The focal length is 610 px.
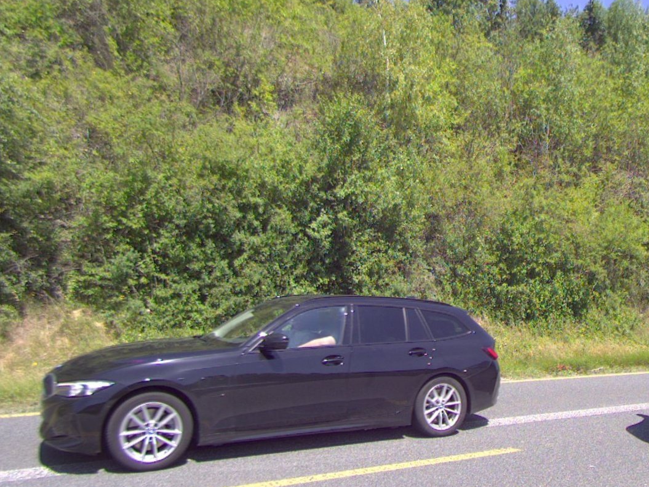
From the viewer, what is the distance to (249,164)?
1364 centimetres

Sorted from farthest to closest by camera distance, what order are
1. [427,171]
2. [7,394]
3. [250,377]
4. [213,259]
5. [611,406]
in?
[427,171] > [213,259] > [7,394] > [611,406] > [250,377]

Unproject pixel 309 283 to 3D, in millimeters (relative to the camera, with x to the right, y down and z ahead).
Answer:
(-276, 810, 12765)

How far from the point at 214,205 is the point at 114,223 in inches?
72.7

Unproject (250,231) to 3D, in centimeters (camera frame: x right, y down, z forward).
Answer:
(-149, -23, 1316)

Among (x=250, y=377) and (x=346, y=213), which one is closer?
(x=250, y=377)

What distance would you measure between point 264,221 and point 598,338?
8468mm

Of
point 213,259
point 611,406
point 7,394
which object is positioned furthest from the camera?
point 213,259

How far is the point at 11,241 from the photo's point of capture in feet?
39.0

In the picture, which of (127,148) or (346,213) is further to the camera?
(346,213)

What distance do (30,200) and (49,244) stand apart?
83 centimetres

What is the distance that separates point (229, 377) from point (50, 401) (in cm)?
361

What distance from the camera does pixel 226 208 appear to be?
1230cm

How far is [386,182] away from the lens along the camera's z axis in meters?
14.4

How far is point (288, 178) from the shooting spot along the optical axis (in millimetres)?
13013

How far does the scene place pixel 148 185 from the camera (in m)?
12.1

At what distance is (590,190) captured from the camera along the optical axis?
65.0 feet

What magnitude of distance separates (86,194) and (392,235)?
6.42 metres

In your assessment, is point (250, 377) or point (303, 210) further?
point (303, 210)

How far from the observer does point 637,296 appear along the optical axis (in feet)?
58.8

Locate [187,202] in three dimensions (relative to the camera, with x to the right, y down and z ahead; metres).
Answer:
(-2.51, -0.71, 12.08)

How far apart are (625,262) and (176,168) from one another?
12.9 meters

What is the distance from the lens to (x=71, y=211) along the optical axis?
12.6m
